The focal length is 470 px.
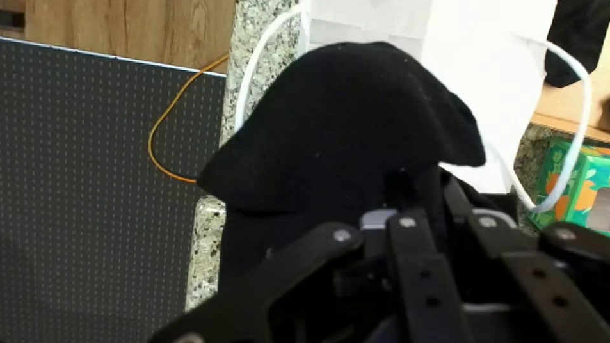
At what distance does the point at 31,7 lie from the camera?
4.453 feet

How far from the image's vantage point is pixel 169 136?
4.863ft

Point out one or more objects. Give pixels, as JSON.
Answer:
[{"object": "sock", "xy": [342, 114]}, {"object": "bag", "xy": [489, 13]}]

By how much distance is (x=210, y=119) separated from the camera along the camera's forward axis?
1.463 metres

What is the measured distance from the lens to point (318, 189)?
0.158 meters

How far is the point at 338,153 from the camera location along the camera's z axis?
15.7 cm

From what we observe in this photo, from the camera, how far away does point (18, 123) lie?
1471 millimetres

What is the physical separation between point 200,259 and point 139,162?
105.1 cm

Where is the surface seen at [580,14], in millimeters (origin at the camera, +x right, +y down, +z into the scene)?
(325, -186, 528)

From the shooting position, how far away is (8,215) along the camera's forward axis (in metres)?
1.579

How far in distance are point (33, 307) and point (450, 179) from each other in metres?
1.884

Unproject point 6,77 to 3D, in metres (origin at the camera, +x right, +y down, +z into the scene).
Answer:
(-0.862, -0.273, 1.425)

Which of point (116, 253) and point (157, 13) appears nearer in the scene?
point (157, 13)

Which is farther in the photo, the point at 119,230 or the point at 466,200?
the point at 119,230

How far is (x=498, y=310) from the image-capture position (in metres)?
0.096

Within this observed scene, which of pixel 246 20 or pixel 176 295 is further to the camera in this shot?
pixel 176 295

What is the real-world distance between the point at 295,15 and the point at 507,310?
503mm

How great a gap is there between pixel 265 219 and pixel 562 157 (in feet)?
1.782
